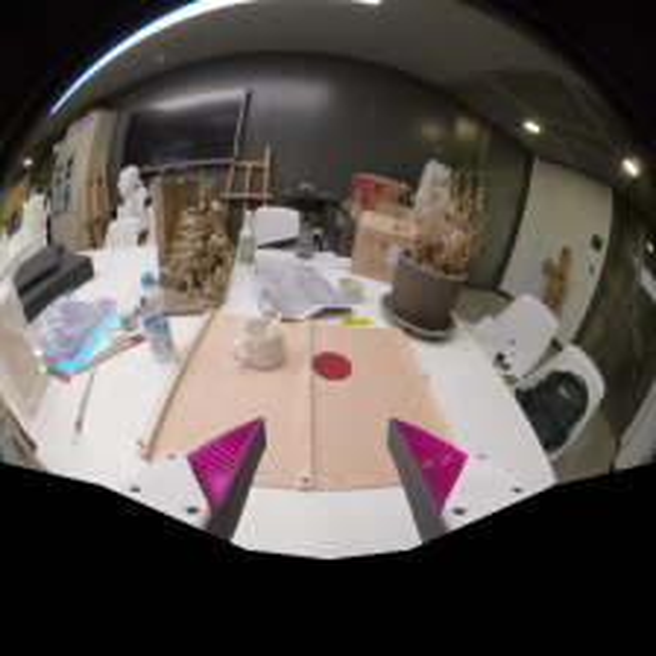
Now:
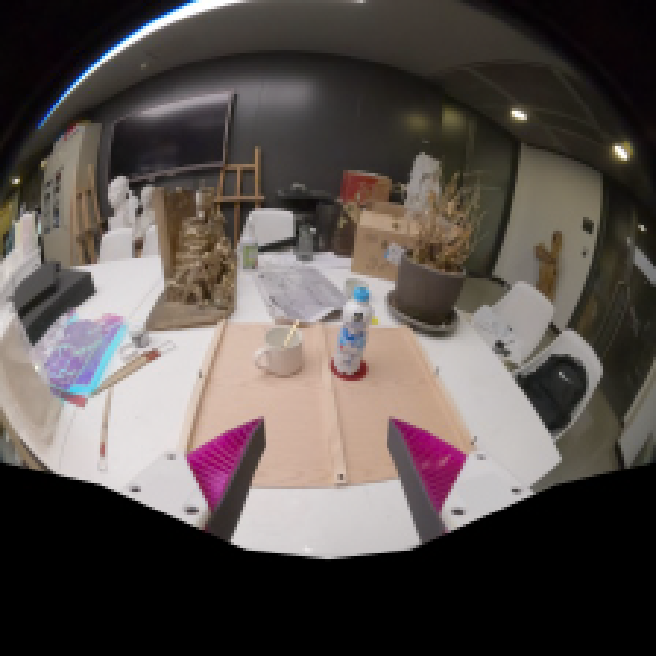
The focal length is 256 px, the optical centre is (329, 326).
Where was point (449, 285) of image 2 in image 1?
[447, 289]
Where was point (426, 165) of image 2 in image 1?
[436, 173]
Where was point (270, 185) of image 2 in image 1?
[280, 184]
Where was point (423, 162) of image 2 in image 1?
[433, 170]
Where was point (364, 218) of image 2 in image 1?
[365, 217]
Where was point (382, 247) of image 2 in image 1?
[382, 248]
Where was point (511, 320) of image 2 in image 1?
[513, 333]
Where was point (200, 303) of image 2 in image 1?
[190, 291]
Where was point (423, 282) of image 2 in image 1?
[418, 284]
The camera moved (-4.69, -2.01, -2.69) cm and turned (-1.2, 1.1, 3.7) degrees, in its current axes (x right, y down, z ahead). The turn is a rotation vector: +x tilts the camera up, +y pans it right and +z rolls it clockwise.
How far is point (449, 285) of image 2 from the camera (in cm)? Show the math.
Match in image 1: (447, 289)
Lens distortion: too large to triangulate
Estimated depth ≈ 69.4 cm
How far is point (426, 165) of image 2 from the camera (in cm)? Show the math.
Match in image 1: (436, 173)
Lens distortion: too large to triangulate
Estimated depth ≈ 195.6 cm
